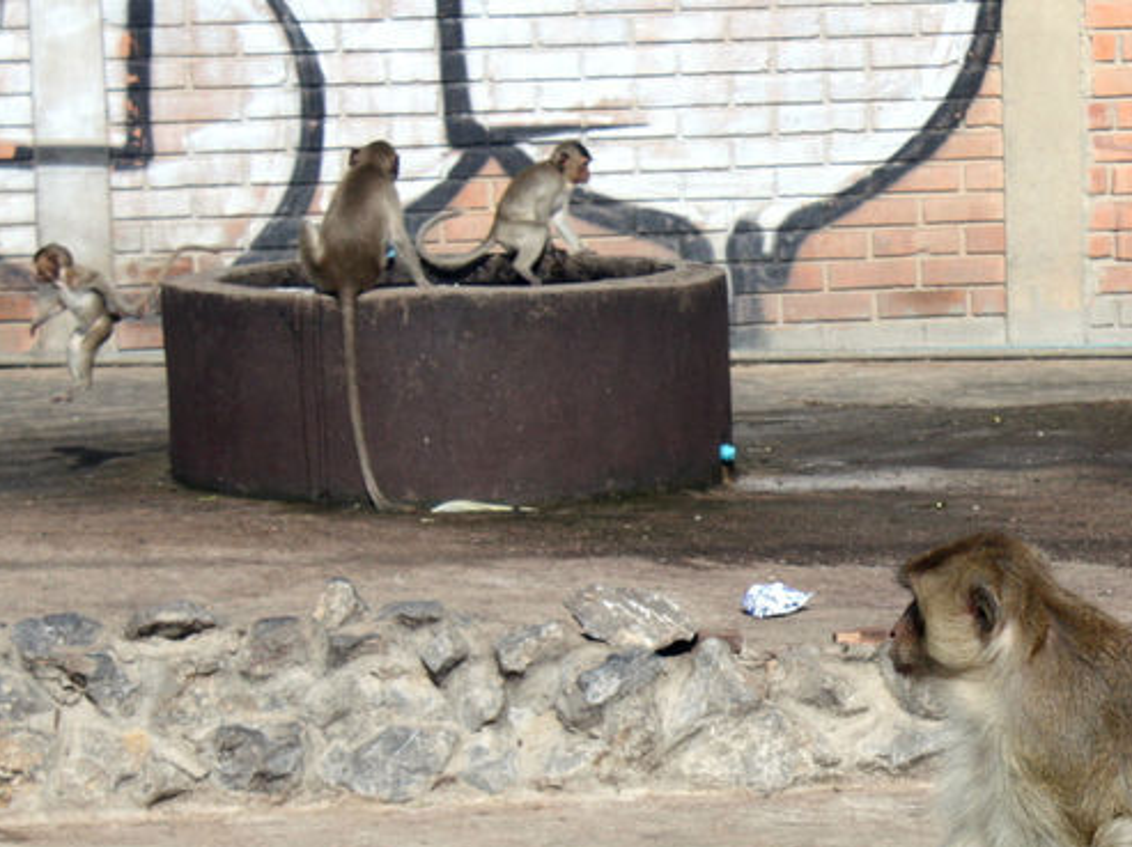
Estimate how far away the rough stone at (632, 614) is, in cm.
870.3
